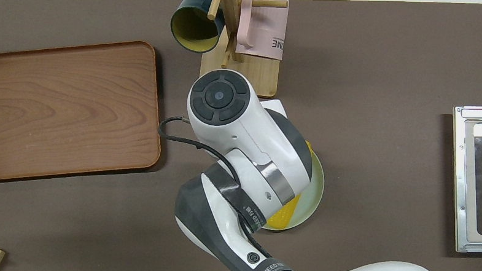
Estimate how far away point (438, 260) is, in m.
0.842
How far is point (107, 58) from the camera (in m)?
0.873
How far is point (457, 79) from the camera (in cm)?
87.7
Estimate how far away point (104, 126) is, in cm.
85.2
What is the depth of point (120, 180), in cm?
85.1
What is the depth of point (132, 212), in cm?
84.8
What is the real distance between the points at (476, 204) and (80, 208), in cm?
79.0
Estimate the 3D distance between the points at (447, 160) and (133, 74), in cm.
66.4
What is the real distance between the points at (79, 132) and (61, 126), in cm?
3.7
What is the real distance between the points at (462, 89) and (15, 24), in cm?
94.5
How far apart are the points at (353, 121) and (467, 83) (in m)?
0.252
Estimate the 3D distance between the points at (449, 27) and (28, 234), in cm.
96.2
